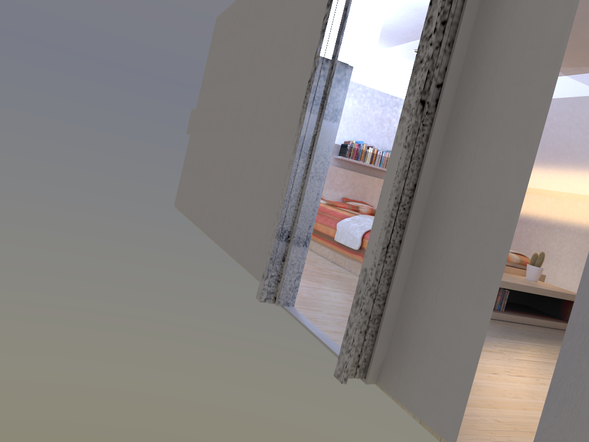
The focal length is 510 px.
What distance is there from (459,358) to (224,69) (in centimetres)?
446

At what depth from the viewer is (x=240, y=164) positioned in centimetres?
416

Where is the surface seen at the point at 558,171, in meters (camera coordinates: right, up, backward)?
(3.16, 0.59, -6.10)

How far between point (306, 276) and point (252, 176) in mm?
841

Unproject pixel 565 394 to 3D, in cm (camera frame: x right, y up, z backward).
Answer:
(86, -55, -162)

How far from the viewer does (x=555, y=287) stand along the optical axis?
444cm

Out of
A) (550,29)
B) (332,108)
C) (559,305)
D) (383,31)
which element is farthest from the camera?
(383,31)

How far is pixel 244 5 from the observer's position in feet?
16.7

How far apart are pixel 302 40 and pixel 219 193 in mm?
1694

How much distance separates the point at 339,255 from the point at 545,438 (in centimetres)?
313

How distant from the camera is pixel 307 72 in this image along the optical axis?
3194mm

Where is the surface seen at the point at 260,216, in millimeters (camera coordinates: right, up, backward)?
(-233, 33, -3476)

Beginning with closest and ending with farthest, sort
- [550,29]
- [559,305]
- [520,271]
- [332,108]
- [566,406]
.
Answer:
[550,29], [566,406], [332,108], [559,305], [520,271]

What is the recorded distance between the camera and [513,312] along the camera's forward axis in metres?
4.12

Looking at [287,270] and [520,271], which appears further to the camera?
[520,271]

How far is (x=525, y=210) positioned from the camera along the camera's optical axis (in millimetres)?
6771

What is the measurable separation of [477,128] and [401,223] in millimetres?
423

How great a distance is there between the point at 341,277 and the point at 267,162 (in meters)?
1.16

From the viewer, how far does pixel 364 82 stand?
7204 millimetres

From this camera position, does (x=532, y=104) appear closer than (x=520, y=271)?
Yes

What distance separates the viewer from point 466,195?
66.4 inches

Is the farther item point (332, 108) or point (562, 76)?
point (562, 76)

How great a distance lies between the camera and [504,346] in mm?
3049
